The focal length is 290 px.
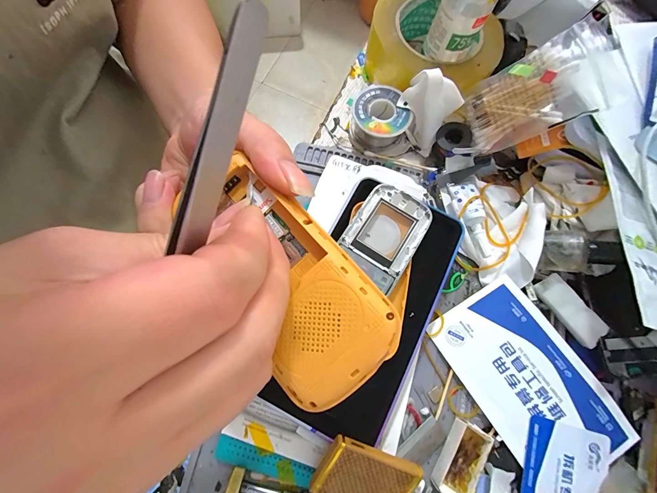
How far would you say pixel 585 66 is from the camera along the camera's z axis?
213 millimetres

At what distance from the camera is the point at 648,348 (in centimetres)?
23.1

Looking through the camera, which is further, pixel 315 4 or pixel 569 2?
pixel 315 4

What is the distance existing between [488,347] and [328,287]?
0.589ft

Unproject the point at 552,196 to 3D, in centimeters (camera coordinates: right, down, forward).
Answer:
(19.5, -4.3, 25.1)

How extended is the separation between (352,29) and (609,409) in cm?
157.5

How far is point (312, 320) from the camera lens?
10.9cm

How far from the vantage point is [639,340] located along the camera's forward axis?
0.233 metres

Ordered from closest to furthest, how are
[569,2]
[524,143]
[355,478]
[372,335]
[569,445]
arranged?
[372,335]
[355,478]
[569,445]
[524,143]
[569,2]

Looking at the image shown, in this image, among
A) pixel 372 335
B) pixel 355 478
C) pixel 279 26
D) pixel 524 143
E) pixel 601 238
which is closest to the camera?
pixel 372 335

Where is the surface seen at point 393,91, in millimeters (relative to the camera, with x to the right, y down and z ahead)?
(59, -140, 260)

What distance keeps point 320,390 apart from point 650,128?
12.07 inches

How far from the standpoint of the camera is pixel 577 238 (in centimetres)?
22.2

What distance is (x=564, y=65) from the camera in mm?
217

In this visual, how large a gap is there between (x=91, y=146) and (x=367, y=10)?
1452 mm

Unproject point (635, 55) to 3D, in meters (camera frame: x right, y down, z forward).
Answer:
(0.246, -0.153, 0.230)

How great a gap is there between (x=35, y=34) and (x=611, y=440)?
0.473m

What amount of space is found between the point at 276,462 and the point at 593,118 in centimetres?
34.6

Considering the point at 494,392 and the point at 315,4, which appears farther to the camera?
the point at 315,4

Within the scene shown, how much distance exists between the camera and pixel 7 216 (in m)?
0.223

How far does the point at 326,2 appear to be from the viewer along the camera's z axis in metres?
1.329

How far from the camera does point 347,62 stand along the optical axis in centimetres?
132.6

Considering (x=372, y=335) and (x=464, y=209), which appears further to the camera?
(x=464, y=209)
